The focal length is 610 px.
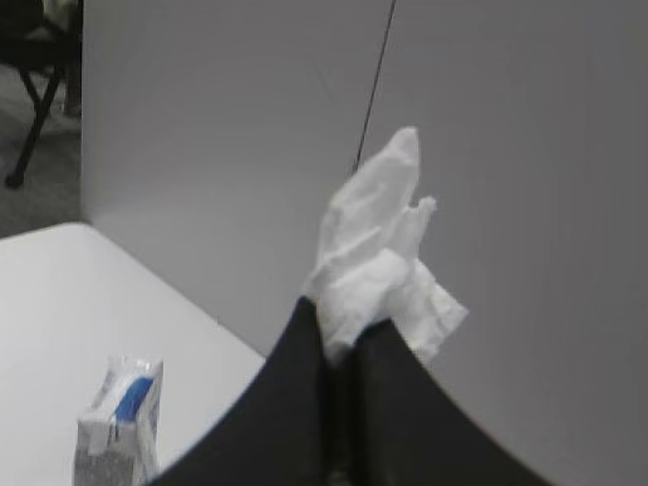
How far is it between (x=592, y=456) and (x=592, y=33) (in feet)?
0.912

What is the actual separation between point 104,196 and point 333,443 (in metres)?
0.693

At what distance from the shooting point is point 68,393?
0.526 m

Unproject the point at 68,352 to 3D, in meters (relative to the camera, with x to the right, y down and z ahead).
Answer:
(-0.228, 0.097, 0.567)

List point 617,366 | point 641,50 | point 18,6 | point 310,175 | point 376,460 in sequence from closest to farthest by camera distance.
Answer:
point 376,460
point 641,50
point 617,366
point 310,175
point 18,6

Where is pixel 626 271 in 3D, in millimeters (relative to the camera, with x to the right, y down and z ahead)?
(187, 18, 377)

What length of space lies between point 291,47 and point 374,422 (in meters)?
0.458

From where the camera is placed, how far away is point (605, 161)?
1.207ft

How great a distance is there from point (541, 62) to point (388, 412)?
34.9 cm

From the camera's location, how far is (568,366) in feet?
1.372

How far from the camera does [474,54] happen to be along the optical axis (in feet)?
1.321

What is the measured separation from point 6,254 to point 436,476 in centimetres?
70.8

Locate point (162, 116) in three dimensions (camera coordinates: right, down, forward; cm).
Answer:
(-16.4, -12.9, 63.1)

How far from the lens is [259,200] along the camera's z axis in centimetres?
56.8

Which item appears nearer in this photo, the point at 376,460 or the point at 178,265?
the point at 376,460

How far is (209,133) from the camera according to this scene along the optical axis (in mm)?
591

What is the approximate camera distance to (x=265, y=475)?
0.067 metres

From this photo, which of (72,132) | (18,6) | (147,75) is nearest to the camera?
(147,75)

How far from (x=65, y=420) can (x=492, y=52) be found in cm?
42.2

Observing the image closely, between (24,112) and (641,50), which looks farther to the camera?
(24,112)

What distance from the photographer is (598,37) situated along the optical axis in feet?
1.157

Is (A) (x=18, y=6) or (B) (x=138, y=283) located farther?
(A) (x=18, y=6)

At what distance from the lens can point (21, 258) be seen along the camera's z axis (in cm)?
68.0
